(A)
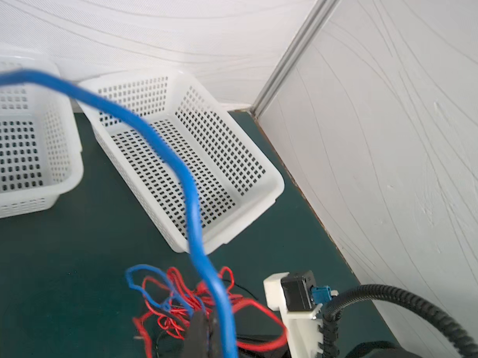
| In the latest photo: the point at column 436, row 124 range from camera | 538 mm |
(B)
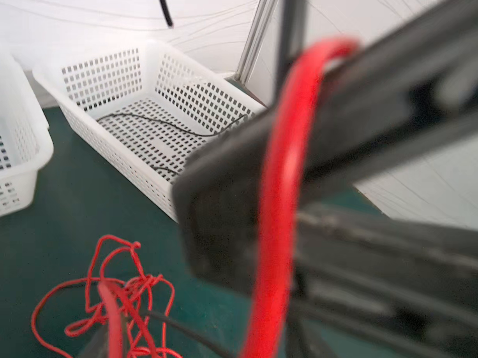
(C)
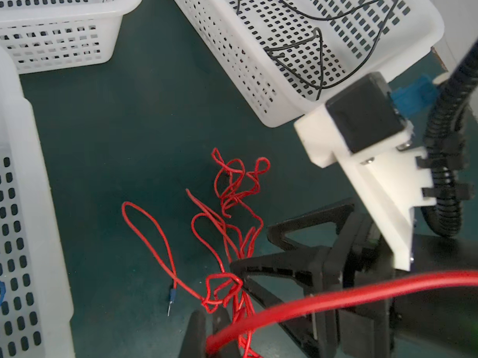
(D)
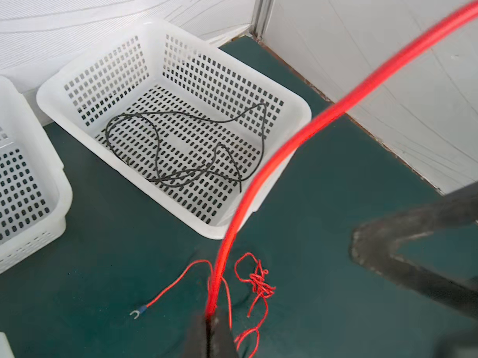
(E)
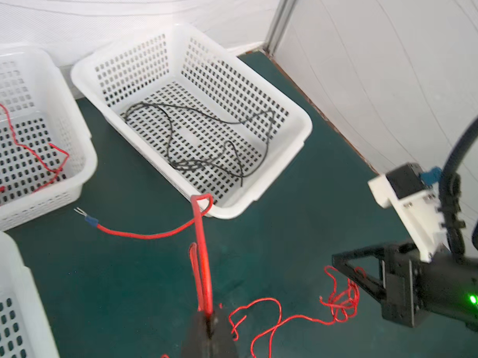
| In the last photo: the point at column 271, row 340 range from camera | 384 mm |
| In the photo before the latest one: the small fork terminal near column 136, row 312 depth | 329 mm |
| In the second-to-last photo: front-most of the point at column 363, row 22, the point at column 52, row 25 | the point at column 52, row 25 |
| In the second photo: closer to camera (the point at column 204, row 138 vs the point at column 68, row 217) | the point at column 68, row 217 |
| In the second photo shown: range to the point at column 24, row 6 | 349 mm |
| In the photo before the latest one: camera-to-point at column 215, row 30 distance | 614 mm |
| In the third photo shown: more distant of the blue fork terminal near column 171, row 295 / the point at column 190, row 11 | the point at column 190, row 11 |
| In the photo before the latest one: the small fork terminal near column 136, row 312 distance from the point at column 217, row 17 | 579 mm |
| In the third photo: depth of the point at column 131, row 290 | 243 mm |
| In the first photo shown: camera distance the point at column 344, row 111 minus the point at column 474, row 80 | 164 mm |
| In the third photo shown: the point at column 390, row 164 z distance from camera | 141 mm |
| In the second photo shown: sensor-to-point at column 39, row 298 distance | 266 mm |
